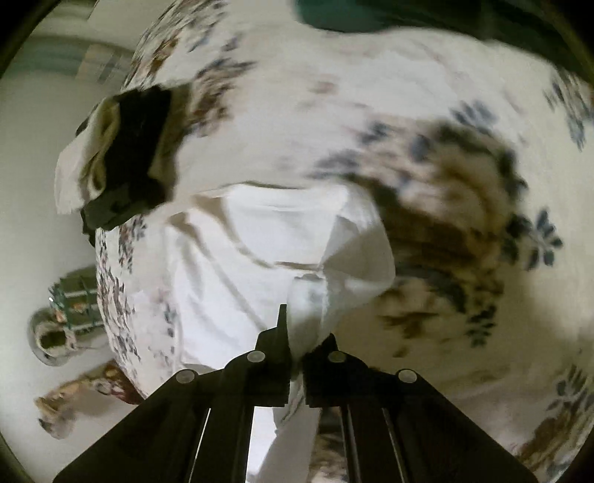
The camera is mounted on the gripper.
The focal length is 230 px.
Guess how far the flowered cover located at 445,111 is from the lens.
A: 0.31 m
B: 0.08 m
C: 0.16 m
C

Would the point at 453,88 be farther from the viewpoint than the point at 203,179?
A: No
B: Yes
A

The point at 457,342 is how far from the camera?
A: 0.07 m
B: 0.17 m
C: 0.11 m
B

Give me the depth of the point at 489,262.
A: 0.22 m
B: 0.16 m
B

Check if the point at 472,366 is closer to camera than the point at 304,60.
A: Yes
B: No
A

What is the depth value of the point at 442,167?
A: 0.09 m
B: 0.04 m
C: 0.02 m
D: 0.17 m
D

